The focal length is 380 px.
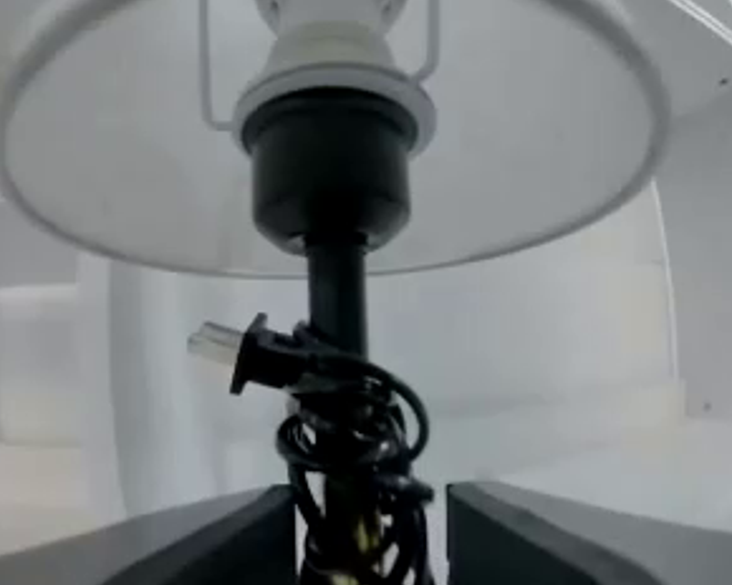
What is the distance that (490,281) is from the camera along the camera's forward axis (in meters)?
0.461

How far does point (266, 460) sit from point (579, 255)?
1.583 feet

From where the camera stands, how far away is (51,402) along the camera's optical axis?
1.103ft

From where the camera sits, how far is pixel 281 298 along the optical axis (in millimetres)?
400

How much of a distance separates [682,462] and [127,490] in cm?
63.5

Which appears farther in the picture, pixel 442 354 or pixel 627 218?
pixel 627 218

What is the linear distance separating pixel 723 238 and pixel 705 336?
0.505ft

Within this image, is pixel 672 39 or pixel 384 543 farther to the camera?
pixel 672 39

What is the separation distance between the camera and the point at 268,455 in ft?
1.177

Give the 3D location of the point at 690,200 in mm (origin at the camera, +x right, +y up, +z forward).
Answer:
(517, 154, 490)

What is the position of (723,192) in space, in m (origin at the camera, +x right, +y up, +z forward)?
(0.532, 0.156, 0.434)

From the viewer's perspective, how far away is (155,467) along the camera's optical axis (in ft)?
1.124

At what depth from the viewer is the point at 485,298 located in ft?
1.496

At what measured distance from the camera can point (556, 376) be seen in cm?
45.9

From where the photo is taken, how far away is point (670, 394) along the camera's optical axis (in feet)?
1.616

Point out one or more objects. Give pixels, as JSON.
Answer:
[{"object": "lamp", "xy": [326, 94]}, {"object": "black cord", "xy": [359, 422]}]

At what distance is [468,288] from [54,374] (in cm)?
48.2

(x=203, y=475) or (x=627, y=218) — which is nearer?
(x=203, y=475)
